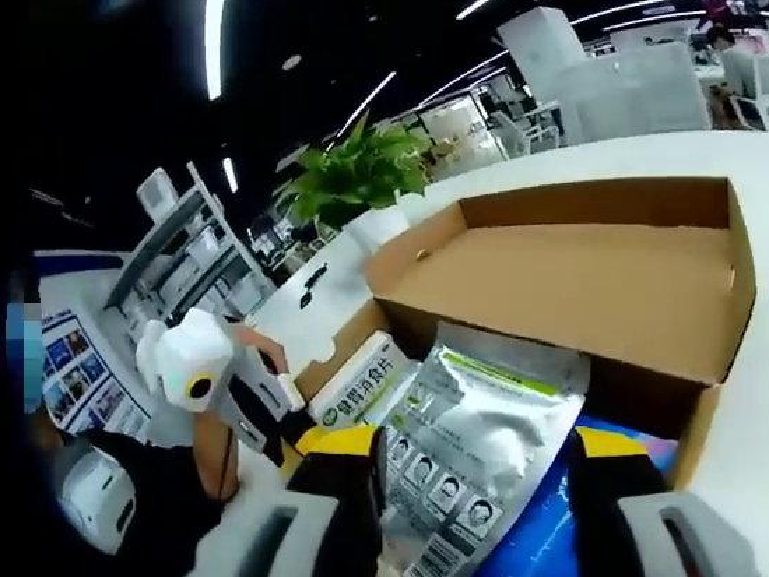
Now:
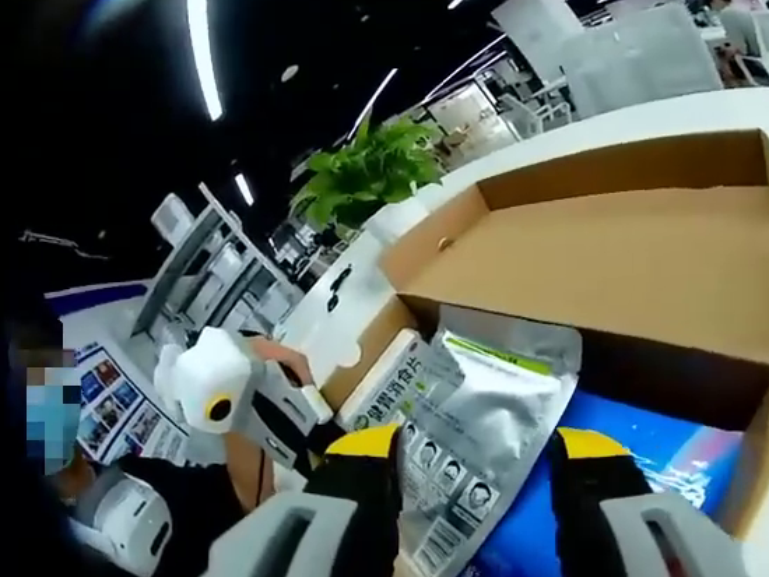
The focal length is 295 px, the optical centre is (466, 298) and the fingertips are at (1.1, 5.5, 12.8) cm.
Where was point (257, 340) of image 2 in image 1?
[239, 326]
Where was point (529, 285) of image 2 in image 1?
[498, 300]
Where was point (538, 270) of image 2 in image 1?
[509, 287]
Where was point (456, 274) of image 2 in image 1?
[432, 285]
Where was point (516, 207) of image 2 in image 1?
[494, 227]
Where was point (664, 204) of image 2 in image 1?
[633, 239]
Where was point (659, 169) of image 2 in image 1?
[631, 206]
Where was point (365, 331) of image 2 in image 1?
[341, 330]
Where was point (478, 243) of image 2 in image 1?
[455, 258]
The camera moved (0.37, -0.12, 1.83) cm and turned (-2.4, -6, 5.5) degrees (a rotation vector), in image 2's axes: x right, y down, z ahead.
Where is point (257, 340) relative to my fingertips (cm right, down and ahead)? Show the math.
Same point in image 1: (239, 326)
Lens distortion: too large to triangulate
Estimated depth ≈ 21.4 cm
Right of the camera ≈ -18.7 cm
Down from the camera ≈ 3.8 cm
From the fingertips = (right, down, depth) − fingertips = (-18.7, 3.8, 21.4) − (1.1, 5.5, 12.8) = (-19.8, -1.7, 8.6) cm
Is that point where the fingertips would close? no
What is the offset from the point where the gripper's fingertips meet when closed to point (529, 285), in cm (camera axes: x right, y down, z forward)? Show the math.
Same point in image 1: (498, 300)
Lens distortion: small
Without the rotation = (498, 300) rotated by (2.4, 6, -5.5) degrees = (529, 283)
Shift in y = 283 − 285 = -2 px, too small to triangulate
Estimated depth ≈ 16.5 cm
Right of the camera = (x − centre x) × depth / focal length = (529 − 466) × 16.5 / 295 = 3.5 cm
Down from the camera = (y − centre y) × depth / focal length = (285 − 298) × 16.5 / 295 = -0.7 cm
From the fingertips = (right, down, depth) − fingertips = (3.5, -0.7, 16.5) − (1.1, 5.5, 12.8) = (2.4, -6.2, 3.7) cm
Is that point where the fingertips would close? no
